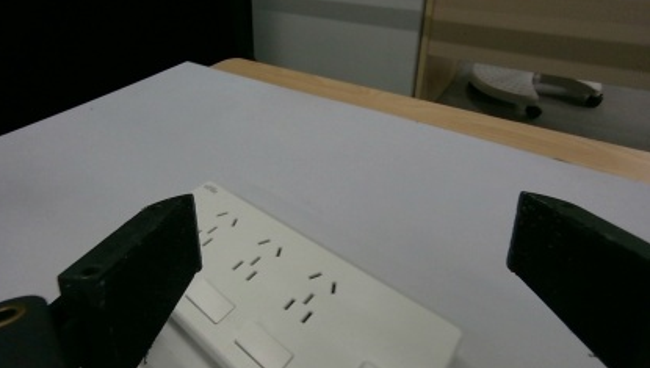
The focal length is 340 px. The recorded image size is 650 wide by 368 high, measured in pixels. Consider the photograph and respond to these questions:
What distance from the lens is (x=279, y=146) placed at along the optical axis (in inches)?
13.98

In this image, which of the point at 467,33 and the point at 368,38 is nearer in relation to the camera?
the point at 467,33

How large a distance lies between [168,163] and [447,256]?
272 millimetres

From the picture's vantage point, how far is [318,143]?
0.358 m

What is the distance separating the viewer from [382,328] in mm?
174

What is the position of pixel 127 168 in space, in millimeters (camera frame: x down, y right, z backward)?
(-16, -196, -335)

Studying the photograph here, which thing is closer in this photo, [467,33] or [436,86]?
[467,33]

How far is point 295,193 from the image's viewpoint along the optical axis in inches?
11.69

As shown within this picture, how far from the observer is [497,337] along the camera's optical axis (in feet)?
0.633

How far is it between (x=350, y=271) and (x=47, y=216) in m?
0.265

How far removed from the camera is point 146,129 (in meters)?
0.395

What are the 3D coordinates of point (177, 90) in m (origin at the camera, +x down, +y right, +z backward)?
(-0.133, -0.208, -0.478)

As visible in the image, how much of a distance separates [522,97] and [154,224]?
1770 mm

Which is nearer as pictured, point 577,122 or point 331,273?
point 331,273

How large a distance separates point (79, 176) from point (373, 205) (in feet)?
0.934

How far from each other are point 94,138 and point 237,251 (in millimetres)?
280

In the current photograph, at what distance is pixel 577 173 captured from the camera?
0.305 metres

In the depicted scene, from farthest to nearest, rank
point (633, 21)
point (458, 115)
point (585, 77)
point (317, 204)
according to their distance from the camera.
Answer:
point (585, 77) → point (633, 21) → point (458, 115) → point (317, 204)

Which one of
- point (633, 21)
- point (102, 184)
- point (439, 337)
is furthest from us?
point (633, 21)

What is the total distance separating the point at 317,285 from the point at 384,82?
1356 millimetres

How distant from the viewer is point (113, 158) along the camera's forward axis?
0.349 meters

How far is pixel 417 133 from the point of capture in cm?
36.5

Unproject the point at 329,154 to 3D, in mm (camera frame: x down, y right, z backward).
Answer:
(-30, 5, -340)
